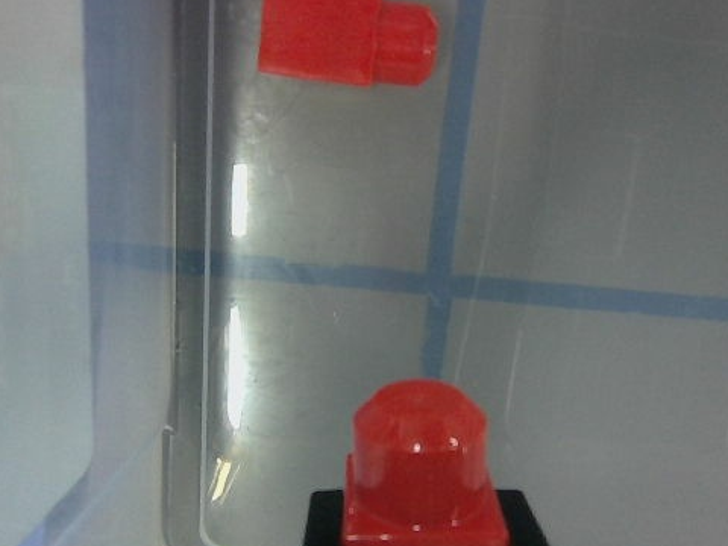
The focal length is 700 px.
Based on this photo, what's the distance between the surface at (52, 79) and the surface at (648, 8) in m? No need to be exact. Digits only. 0.21
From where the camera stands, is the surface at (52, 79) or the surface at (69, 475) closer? surface at (52, 79)
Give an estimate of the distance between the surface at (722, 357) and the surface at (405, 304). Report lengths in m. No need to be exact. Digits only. 0.13
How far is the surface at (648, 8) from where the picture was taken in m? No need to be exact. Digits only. 0.26
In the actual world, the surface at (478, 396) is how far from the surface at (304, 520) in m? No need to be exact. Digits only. 0.09
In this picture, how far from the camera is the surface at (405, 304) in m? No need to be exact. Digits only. 0.29
